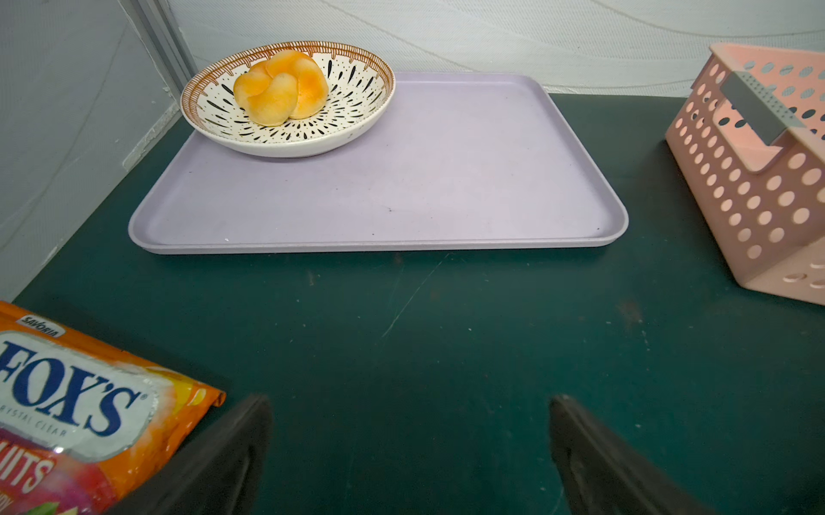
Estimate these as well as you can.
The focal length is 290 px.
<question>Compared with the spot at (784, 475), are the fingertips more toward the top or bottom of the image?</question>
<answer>top</answer>
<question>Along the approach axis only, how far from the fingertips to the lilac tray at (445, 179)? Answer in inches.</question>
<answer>approx. 7.8in</answer>
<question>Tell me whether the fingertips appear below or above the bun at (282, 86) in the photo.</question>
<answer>below</answer>
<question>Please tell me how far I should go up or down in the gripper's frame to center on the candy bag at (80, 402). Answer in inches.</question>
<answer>down by 1.2in</answer>
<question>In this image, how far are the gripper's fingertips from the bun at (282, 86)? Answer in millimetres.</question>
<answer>approx. 297mm</answer>
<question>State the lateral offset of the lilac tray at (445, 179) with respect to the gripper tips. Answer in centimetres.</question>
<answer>right by 3.4cm</answer>
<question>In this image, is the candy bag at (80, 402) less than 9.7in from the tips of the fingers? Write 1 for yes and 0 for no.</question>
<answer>1</answer>
